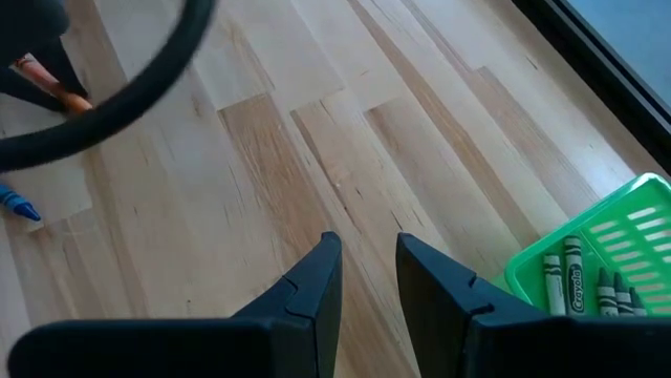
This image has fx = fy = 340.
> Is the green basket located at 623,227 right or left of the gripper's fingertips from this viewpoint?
right
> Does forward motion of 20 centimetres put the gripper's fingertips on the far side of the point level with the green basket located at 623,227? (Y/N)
Y
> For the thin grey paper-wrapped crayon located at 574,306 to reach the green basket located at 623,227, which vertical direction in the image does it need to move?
up
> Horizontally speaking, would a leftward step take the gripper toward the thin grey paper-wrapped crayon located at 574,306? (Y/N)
N
